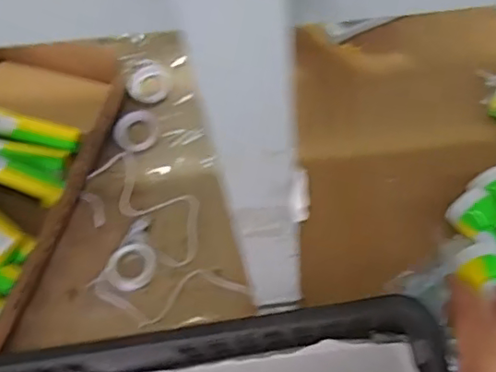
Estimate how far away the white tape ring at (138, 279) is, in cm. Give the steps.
Edge pixels: (106, 267), (156, 267)
Physical size ~ 6.0 cm
Size in the image = 156 - 106 = 50 px
Focal length ~ 580 px
Distance = focal length * physical size / size in the image = 580 * 6.0 / 50 = 69.6 cm
